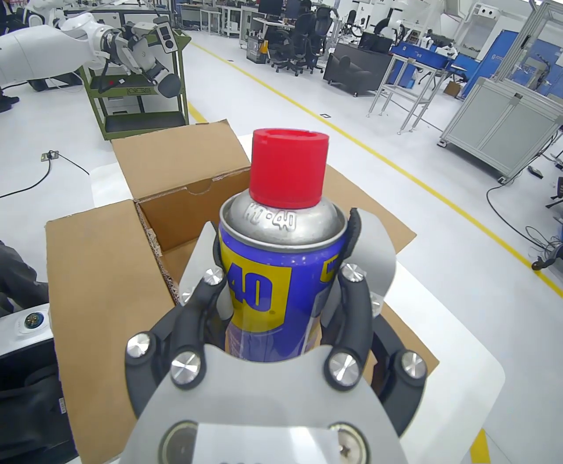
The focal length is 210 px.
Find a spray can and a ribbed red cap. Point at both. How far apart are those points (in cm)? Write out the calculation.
Spray can: at (282, 239), depth ≈ 8.5 cm
Ribbed red cap: at (288, 158), depth ≈ 8.2 cm
Gap across the image ≈ 3.2 cm
Depth gap = 8.5 - 8.2 = 0.3 cm
Distance = √(gap across the image² + depth gap²) = √(3.2² + 0.3²) = 3.2 cm
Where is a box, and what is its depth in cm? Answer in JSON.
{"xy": [116, 261], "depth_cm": 25.3}
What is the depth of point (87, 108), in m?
2.067
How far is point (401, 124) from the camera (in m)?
2.992
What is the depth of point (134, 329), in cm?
21.0
